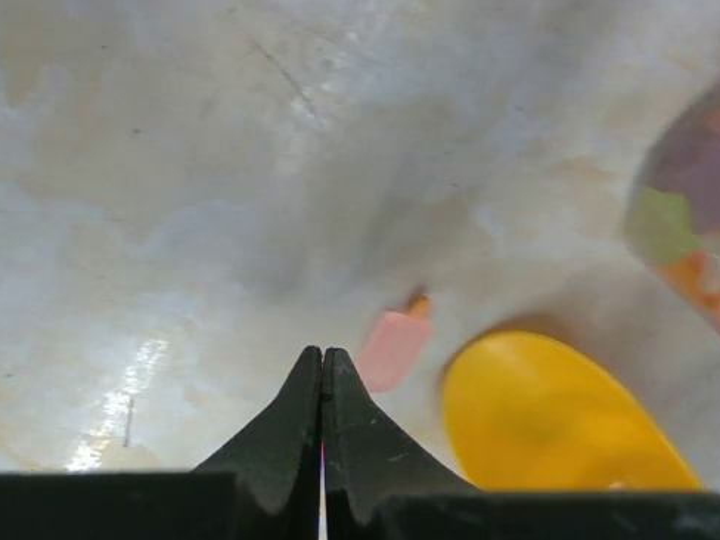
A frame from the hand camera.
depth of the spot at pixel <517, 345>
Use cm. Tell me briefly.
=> The spot at pixel <517, 345> sits 19.0 centimetres from the camera.
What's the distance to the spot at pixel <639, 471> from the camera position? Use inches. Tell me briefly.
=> The spot at pixel <639, 471> is at a depth of 6.8 inches.
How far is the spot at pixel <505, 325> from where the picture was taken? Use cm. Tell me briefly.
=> In this image, the depth of the spot at pixel <505, 325> is roughly 19.2 centimetres.
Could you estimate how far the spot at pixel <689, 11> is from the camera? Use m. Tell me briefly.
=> The spot at pixel <689, 11> has a depth from the camera of 0.145 metres.
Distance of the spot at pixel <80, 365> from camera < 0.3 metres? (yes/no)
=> Yes
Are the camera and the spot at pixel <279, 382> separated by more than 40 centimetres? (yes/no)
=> No
